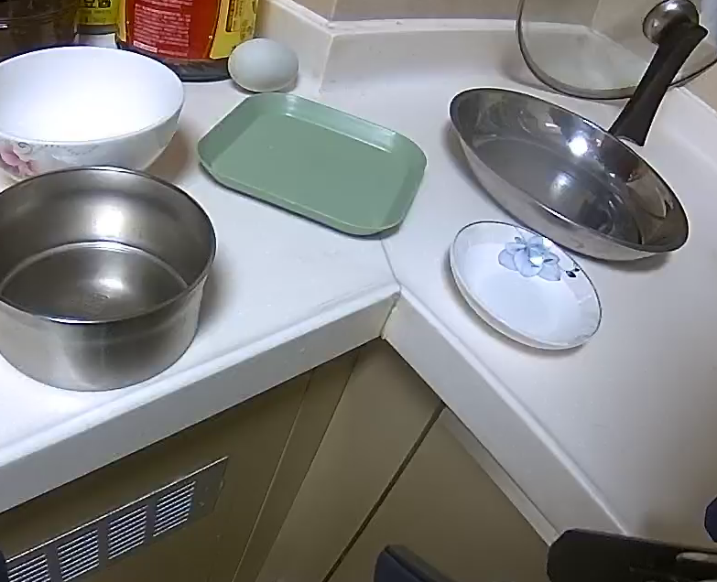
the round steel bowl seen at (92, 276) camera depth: 333 millimeters
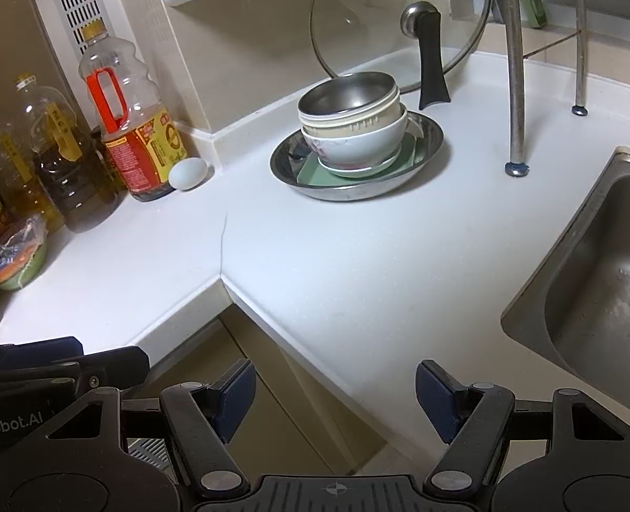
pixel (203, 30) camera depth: 470 millimeters
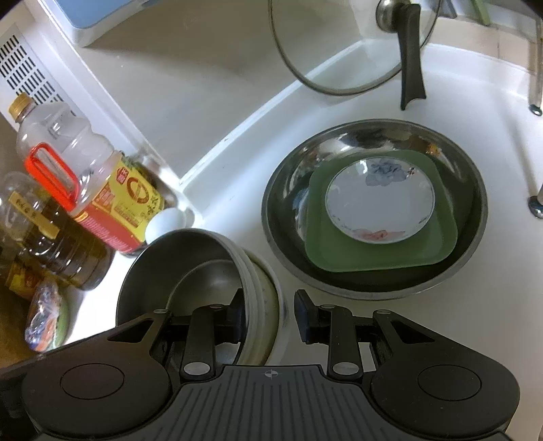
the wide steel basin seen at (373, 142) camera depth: 251 millimeters
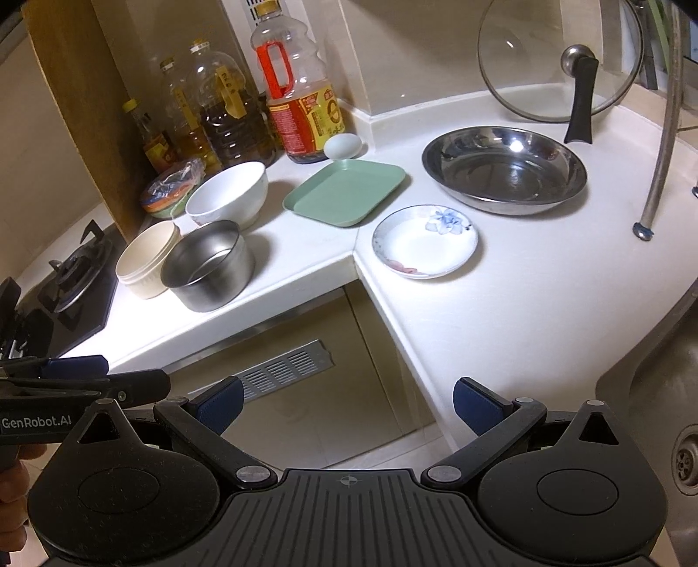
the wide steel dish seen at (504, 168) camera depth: 375 millimeters
